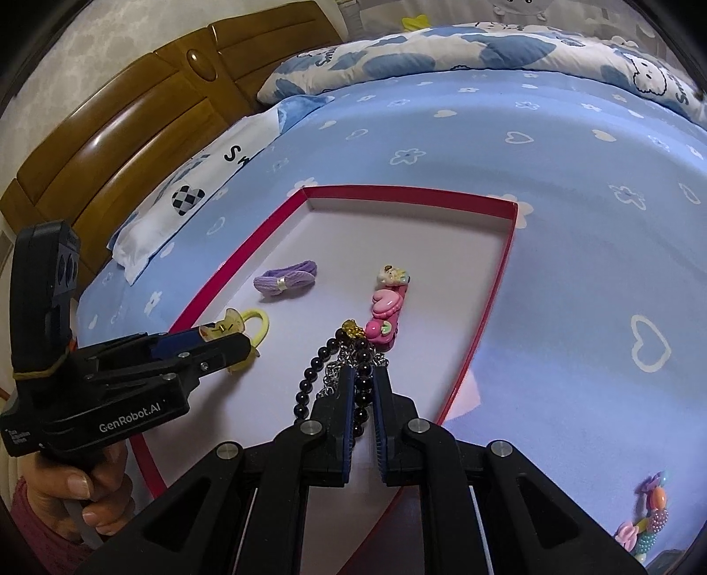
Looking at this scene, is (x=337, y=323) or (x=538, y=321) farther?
(x=337, y=323)

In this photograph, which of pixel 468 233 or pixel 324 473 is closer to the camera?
pixel 324 473

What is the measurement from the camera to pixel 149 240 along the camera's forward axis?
0.413 meters

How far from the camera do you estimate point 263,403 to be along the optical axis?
0.155m

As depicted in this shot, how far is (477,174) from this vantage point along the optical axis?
21.9 centimetres

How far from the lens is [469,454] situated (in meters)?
0.064

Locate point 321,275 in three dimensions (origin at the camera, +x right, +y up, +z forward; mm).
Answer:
(-29, 21, 207)

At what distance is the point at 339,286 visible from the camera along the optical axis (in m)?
0.195

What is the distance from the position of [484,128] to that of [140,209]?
0.872 m

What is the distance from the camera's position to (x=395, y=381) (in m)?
0.139

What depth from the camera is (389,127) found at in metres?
0.349

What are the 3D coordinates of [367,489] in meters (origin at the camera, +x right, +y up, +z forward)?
(0.004, -0.088, 0.107)

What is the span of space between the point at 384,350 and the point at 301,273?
86 millimetres

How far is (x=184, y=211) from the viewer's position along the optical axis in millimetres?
455

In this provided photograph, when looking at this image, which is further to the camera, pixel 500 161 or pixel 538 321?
pixel 500 161

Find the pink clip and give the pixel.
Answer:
(386, 309)

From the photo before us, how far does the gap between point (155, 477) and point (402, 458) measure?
0.202 meters

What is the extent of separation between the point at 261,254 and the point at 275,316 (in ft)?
0.266

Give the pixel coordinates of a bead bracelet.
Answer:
(313, 376)
